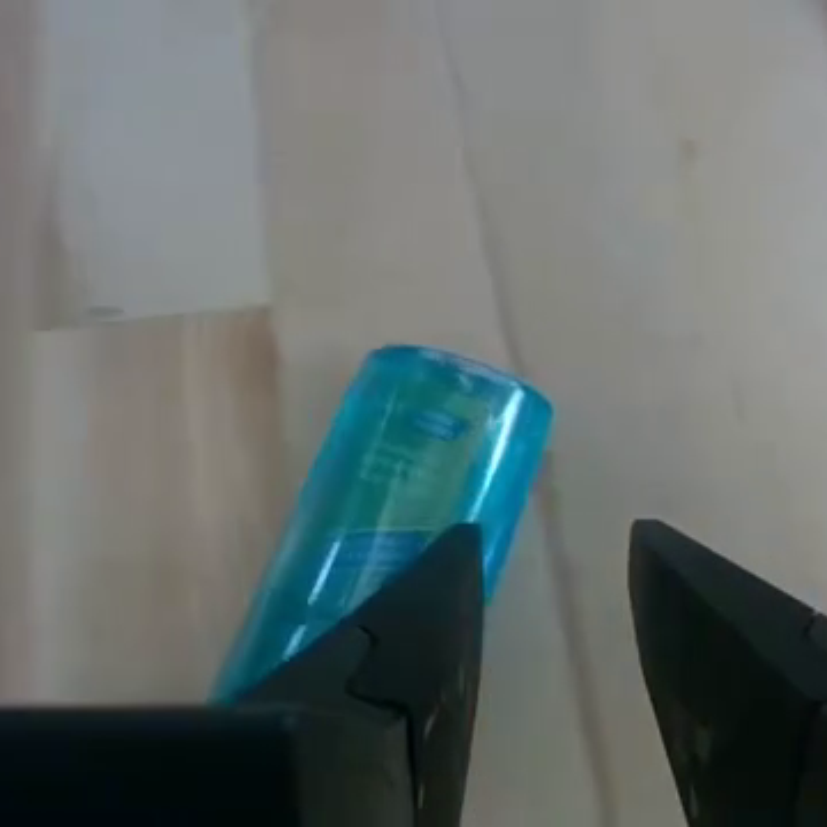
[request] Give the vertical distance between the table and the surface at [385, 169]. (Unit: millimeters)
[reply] It's 0mm up.
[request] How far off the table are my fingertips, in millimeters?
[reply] The drop is 25mm.
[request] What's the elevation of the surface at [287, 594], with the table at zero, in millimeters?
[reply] Its height is 15mm.
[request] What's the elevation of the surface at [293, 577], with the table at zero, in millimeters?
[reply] It's 15mm up.
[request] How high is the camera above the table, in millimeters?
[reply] The camera is at 134mm.
